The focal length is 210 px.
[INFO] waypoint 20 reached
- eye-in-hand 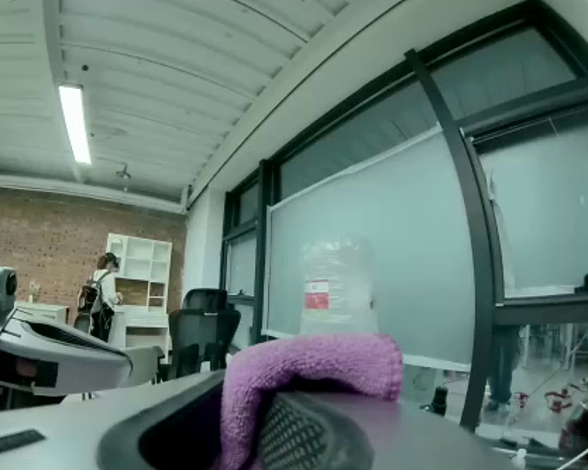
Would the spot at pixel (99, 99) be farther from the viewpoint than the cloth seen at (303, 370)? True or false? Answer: True
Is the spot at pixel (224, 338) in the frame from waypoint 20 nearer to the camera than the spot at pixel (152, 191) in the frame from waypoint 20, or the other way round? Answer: The spot at pixel (224, 338) in the frame from waypoint 20
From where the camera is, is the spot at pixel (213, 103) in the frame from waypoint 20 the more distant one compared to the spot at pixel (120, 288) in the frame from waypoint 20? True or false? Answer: False
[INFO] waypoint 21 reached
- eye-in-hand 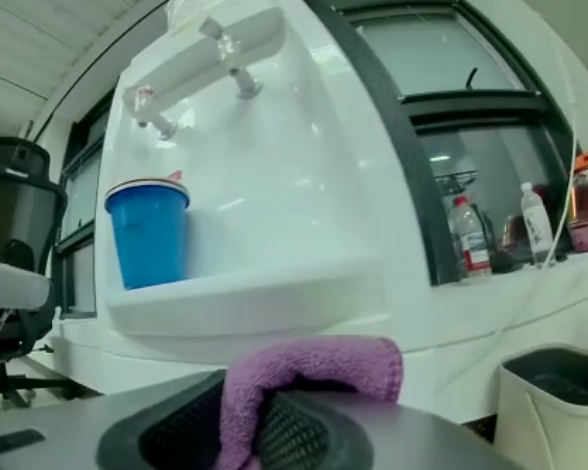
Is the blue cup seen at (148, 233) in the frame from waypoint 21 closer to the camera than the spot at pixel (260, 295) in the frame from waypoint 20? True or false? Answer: True
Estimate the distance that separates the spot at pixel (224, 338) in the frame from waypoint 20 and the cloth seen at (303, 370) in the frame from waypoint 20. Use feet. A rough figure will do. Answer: 5 ft
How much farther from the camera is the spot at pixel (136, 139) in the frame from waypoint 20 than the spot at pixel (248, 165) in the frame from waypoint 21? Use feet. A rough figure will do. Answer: 6 ft
